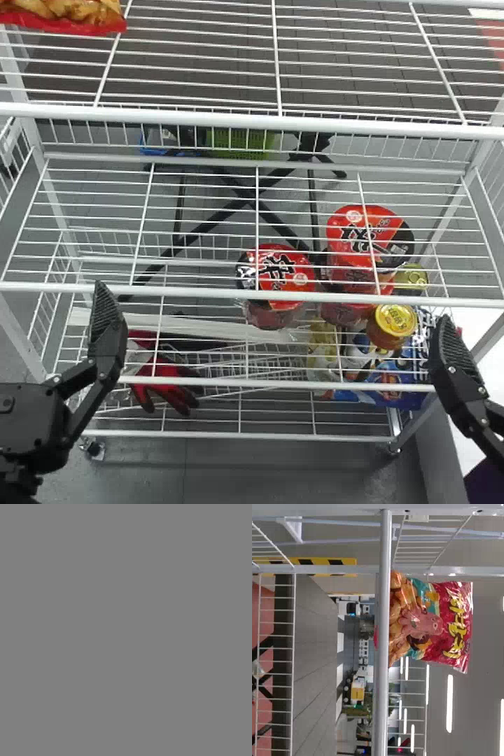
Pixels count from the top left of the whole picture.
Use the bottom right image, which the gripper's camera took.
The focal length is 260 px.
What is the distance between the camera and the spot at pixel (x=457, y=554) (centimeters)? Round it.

155

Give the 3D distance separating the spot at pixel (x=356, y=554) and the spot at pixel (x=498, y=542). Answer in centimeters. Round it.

82

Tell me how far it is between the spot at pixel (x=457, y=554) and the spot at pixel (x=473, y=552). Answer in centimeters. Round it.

9

